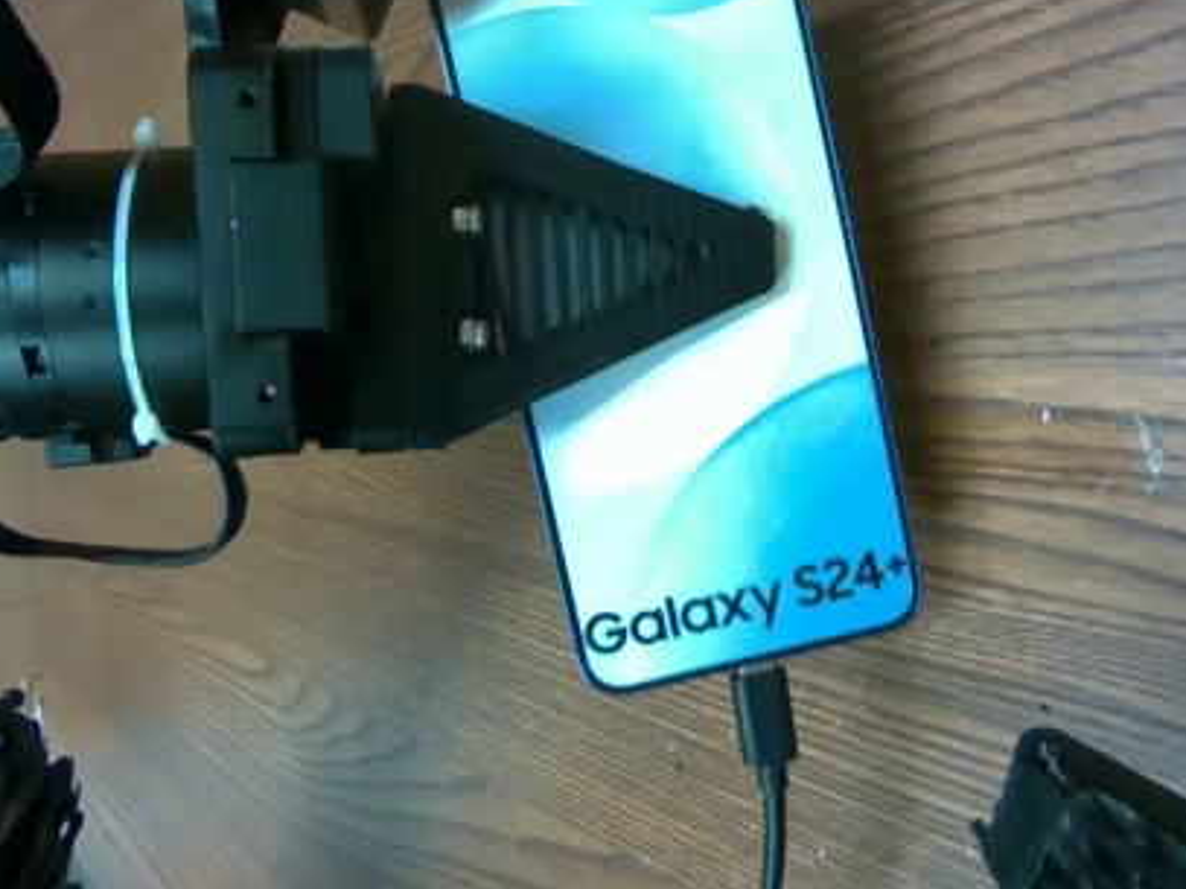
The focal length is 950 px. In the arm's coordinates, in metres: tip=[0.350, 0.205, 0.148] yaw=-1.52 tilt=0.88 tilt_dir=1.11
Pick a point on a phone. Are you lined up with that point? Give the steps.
Phone: at (625, 27)
Going straight down, the gripper lands at: (1079, 576)
Offset right in the picture ≈ -0.063 m
Offset up in the picture ≈ 0.113 m
Picture right, in the arm's axes = (cos(yaw), sin(yaw)) = (cos(-1.52), sin(-1.52)) = (0.051, -0.999)
Picture up, in the arm's axes = (-sin(yaw), cos(yaw)) = (0.999, 0.051)
Move = offset right × picture right + offset up × picture up = -0.063 × (0.051, -0.999) + 0.113 × (0.999, 0.051) = (0.110, 0.069) m
Target = tip + move = (0.350, 0.205) + (0.110, 0.069) = (0.460, 0.274) m
Length of the move = √(0.110² + 0.069²) = 0.130 m
Lined up (within 0.02 m)? 0.130 ≥ 0.02, so no
